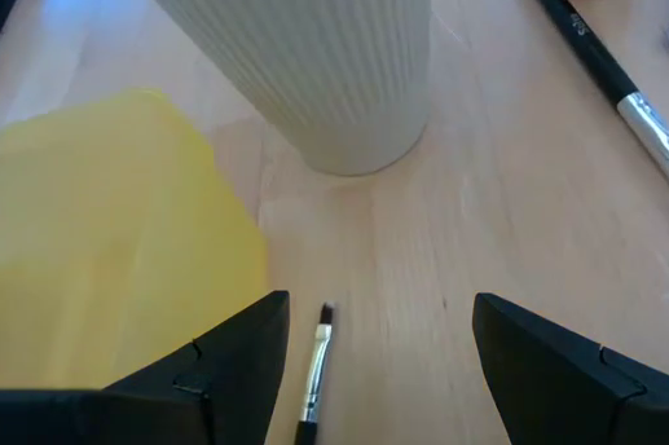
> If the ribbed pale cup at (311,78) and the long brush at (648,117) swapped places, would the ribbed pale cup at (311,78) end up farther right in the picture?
yes
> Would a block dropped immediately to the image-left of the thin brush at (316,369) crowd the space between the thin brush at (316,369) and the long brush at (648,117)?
no
